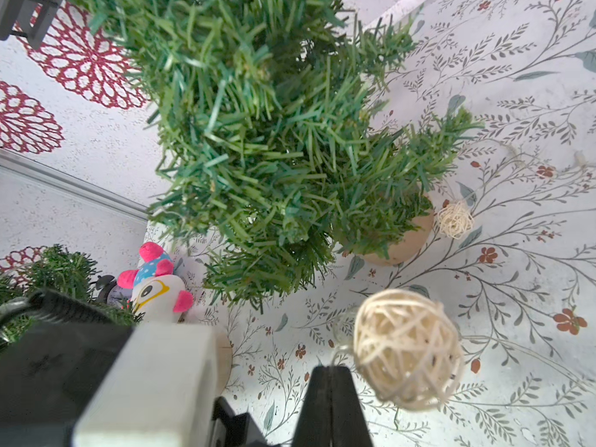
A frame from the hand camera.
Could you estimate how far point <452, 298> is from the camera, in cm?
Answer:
26.8 cm.
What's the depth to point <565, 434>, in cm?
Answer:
18.7 cm.
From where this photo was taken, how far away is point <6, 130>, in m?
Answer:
0.698 m.
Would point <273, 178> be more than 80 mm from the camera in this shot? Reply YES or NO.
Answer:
YES.
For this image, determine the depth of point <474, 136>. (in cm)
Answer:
30.5 cm.
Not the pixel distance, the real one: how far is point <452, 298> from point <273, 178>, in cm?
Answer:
22.9 cm.
